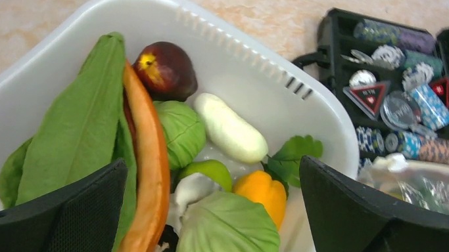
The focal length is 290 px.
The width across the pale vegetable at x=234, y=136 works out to 51 millimeters.
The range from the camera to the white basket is 354 millimeters.
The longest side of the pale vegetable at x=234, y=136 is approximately 124 millimeters.
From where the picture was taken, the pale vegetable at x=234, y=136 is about 382 millimeters away.
